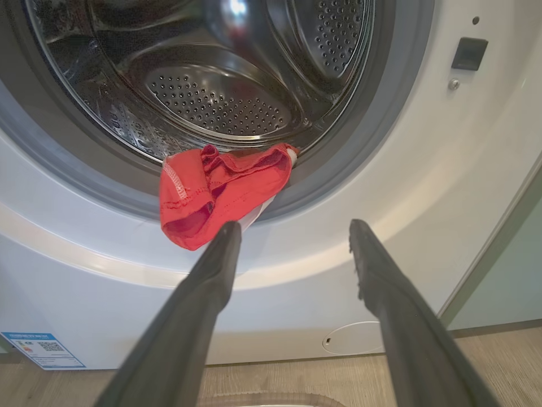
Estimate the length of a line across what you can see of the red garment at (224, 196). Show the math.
Physical size ~ 9.6 cm
Edge pixels: (160, 198), (275, 196)
Size in pixels = sqrt((275 - 160)**2 + (198 - 196)**2) = 115 px
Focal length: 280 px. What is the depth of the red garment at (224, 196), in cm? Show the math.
Depth = focal length * physical size / size in pixels = 280 * 9.6 / 115 = 23.4 cm
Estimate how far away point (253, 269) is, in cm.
32.2
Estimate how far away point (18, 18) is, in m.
0.20
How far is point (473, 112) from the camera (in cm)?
22.8
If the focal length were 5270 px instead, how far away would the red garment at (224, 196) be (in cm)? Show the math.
Depth = focal length * physical size / size in pixels = 5270 * 9.6 / 115 = 439.9 cm
